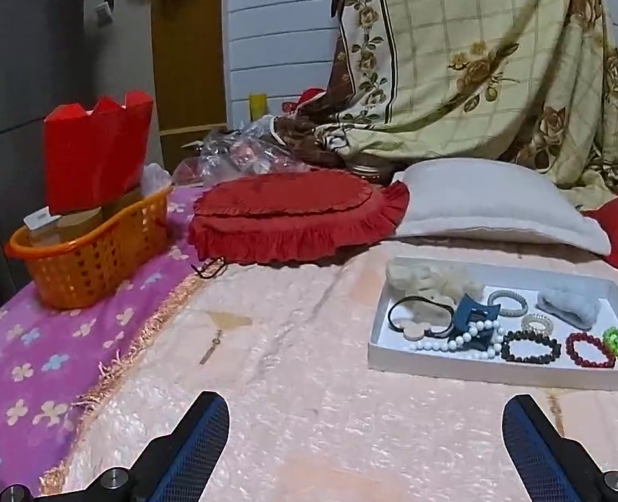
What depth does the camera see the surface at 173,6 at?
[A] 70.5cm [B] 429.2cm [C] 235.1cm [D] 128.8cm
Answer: D
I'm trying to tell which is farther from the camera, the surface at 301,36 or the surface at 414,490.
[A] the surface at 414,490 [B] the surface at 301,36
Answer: B
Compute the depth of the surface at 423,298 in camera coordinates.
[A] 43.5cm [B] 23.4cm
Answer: A
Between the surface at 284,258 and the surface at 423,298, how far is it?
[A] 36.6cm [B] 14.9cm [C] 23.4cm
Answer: C
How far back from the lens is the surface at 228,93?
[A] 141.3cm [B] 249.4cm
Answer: A
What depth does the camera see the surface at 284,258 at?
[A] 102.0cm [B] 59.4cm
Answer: B
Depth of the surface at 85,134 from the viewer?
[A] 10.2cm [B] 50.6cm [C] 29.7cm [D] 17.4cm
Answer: B
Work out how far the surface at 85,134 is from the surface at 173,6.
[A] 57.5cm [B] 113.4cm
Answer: B
